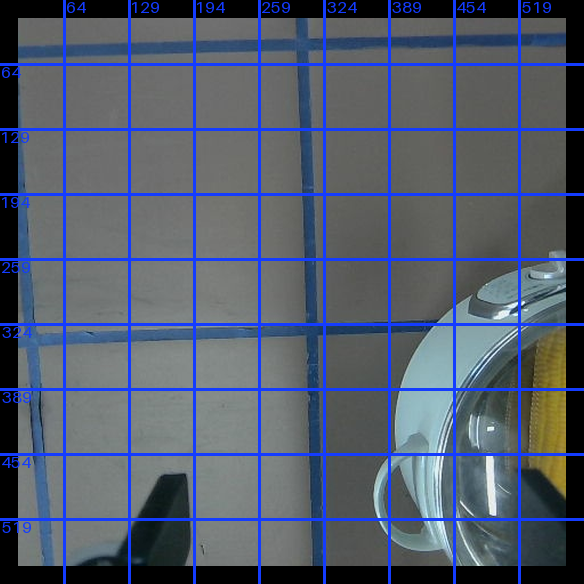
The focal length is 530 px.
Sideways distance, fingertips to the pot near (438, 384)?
7.7 cm to the right

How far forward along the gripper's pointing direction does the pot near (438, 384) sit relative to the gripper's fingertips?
About 19.1 cm

